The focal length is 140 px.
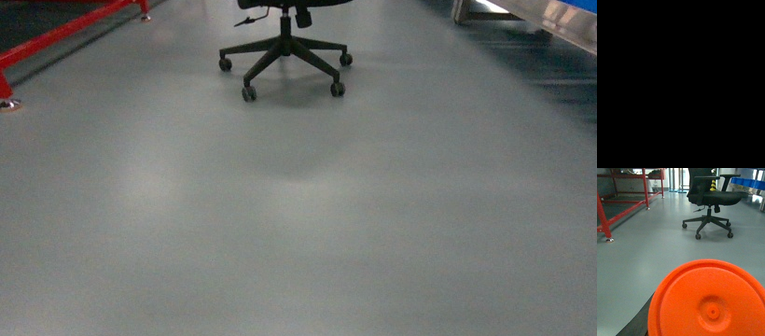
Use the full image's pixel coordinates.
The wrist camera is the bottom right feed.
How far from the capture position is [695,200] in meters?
1.474

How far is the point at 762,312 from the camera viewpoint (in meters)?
0.062

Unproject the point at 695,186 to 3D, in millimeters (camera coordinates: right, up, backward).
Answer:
(157, 695, -1492)

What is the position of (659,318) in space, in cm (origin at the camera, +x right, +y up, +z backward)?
(-1.0, -3.2, -6.7)

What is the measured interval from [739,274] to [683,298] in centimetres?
3.0

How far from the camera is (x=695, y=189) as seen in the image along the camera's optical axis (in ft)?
4.968

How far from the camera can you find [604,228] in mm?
1416

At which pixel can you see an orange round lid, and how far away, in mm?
(714,302), 67 mm

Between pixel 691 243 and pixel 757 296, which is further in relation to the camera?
pixel 691 243

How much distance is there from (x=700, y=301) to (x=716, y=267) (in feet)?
0.060

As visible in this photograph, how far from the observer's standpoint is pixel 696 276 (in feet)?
0.226

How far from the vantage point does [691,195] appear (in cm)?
149.6

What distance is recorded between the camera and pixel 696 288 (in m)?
0.068

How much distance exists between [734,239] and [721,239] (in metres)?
0.138

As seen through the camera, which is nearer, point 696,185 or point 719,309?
point 719,309

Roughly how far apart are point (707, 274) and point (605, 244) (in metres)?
1.584

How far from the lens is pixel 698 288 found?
6.8 centimetres
